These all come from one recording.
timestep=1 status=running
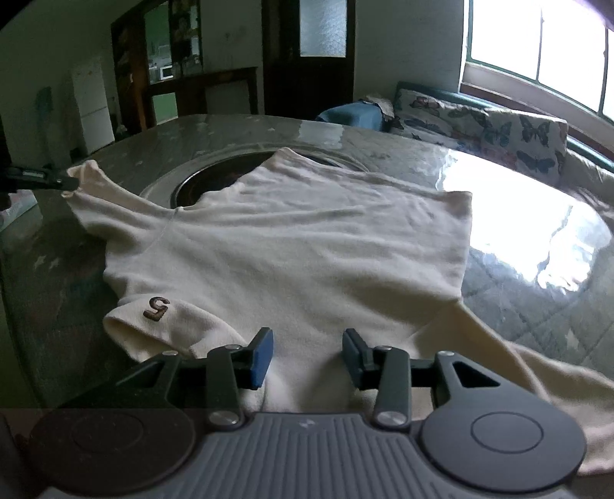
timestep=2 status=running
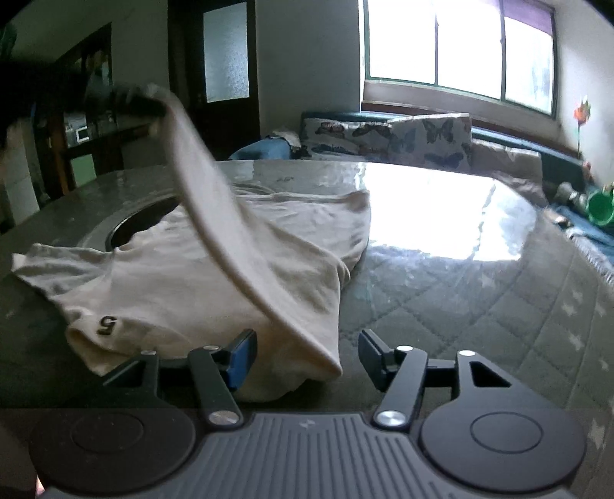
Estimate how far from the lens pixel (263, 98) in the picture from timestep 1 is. Pixel (263, 98) in the picture from timestep 1 has a depth from the camera of 2.32 metres.
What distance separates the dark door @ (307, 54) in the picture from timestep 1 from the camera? The image puts the dark door @ (307, 54) in the picture from timestep 1 at a depth of 2.17 metres.
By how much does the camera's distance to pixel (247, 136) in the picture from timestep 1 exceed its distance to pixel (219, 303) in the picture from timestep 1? The front-to-back separation from pixel (219, 303) in the picture from timestep 1 back to pixel (247, 136) in the picture from timestep 1 is 0.34 metres.
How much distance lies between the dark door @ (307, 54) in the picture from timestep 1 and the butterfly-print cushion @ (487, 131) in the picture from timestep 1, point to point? The real-world distance between the dark door @ (307, 54) in the picture from timestep 1 and the butterfly-print cushion @ (487, 131) in the picture from timestep 1 is approximately 1.83 metres.
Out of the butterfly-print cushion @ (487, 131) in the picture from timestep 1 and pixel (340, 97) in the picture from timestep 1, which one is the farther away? Of the butterfly-print cushion @ (487, 131) in the picture from timestep 1 and pixel (340, 97) in the picture from timestep 1, the more remote from the camera is pixel (340, 97) in the picture from timestep 1.
